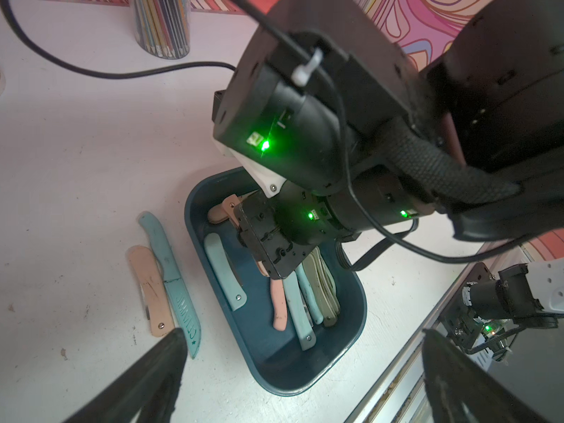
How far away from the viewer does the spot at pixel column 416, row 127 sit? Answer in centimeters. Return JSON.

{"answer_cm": 8.6}

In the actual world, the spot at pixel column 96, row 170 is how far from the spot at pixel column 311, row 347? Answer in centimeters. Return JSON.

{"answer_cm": 33.8}

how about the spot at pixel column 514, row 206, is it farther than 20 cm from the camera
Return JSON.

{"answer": false}

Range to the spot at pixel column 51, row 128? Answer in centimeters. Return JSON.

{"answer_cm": 31.4}

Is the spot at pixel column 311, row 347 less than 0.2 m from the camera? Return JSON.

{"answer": false}

